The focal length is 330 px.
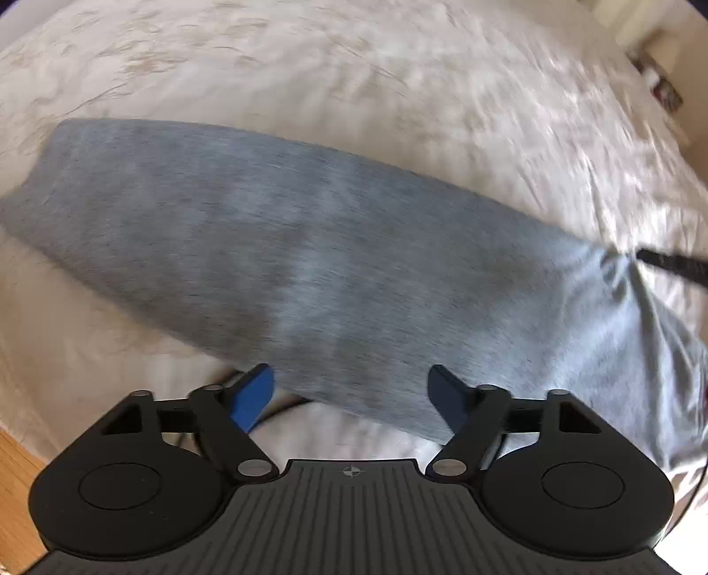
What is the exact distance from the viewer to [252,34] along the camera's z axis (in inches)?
10.59

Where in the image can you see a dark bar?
(673, 266)

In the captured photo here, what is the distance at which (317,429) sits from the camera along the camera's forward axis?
17.6cm

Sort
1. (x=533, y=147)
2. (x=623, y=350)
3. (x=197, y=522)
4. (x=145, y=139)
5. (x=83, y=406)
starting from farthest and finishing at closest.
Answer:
(x=533, y=147) → (x=623, y=350) → (x=145, y=139) → (x=83, y=406) → (x=197, y=522)

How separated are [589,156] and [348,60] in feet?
1.146

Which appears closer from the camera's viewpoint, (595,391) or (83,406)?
(83,406)

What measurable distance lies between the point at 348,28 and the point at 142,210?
33.7cm

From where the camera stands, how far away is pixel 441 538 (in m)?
0.042

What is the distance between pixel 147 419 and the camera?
7.2cm

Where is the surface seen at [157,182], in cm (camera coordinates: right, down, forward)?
(-13.6, -8.1, 19.1)

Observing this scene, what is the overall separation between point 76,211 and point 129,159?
0.055m

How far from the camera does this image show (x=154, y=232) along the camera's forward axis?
7.14 inches

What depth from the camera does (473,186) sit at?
0.882 ft

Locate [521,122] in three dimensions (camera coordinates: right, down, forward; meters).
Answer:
(0.208, -0.216, 0.323)

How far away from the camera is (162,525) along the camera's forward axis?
0.133 feet

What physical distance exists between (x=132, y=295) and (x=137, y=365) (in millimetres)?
43

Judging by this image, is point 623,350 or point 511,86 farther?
point 511,86

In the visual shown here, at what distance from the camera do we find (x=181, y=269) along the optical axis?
0.179 m

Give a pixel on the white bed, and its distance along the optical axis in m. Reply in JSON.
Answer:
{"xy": [354, 67], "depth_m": 0.288}
